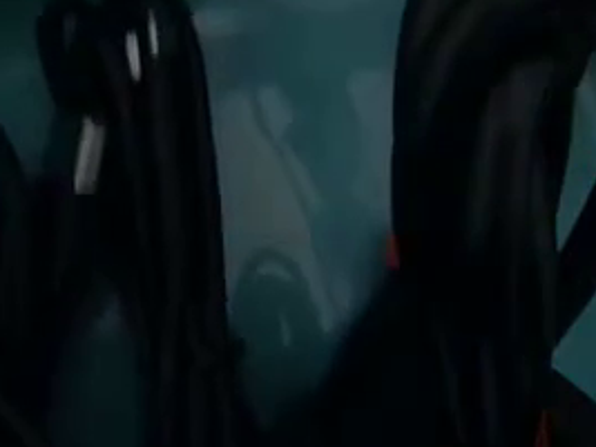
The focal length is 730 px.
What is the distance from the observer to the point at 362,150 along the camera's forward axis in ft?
0.587

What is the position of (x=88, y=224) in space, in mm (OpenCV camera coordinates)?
(-42, 1, 158)

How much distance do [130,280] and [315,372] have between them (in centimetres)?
4.5

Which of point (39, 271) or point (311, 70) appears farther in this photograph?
point (311, 70)

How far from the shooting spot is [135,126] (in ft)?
0.518

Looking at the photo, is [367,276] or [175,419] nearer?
[175,419]

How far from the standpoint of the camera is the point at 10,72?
0.171 meters

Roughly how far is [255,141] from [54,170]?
0.144 ft

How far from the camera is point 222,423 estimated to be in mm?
150

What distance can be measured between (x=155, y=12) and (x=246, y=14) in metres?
0.027

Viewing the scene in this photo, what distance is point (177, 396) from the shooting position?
0.496ft

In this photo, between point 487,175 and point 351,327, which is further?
point 351,327

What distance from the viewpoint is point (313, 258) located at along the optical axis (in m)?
0.172

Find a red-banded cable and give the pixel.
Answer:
(507, 320)

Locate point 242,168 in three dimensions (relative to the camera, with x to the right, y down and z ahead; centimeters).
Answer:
(-1.2, -1.2, 17.5)

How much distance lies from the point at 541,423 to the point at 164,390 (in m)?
0.092

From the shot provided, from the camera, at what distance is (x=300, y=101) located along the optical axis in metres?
0.180

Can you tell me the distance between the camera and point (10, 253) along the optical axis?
0.156 m
